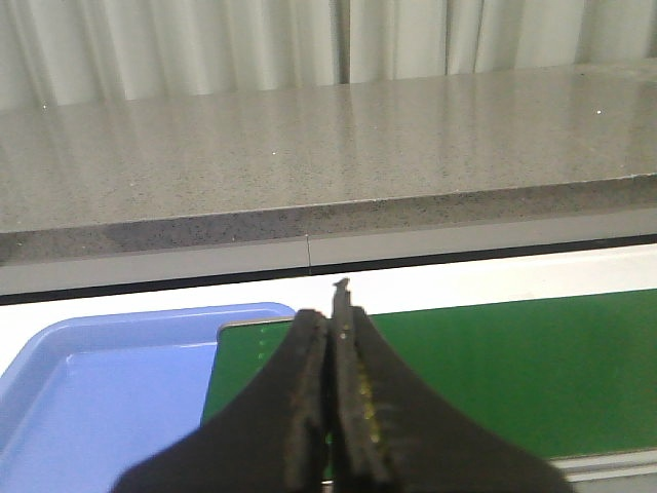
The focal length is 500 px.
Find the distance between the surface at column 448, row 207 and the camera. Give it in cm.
57.8
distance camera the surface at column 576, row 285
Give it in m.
0.555
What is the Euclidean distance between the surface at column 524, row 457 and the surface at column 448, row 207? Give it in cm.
52.9
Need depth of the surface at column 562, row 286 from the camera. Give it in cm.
55.4
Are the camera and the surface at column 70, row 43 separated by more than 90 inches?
No.
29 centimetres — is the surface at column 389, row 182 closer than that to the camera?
No.
